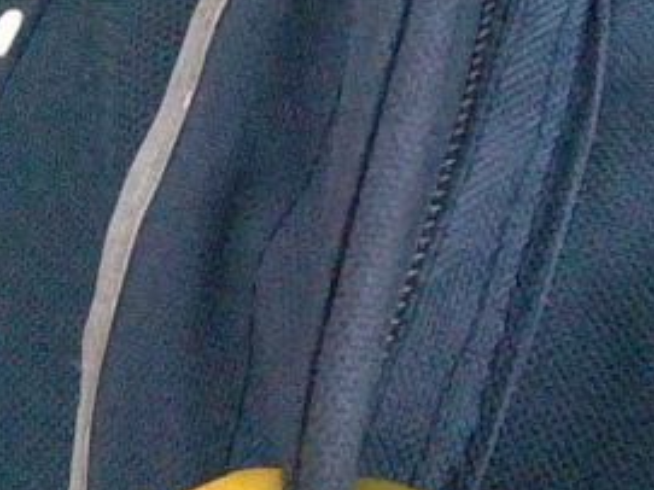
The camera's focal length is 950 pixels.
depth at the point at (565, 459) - 0.11 metres
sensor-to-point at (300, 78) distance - 0.12 metres
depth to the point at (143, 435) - 0.13 metres
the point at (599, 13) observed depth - 0.11 metres
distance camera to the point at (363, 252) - 0.08 metres
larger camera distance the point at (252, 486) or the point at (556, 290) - the point at (556, 290)
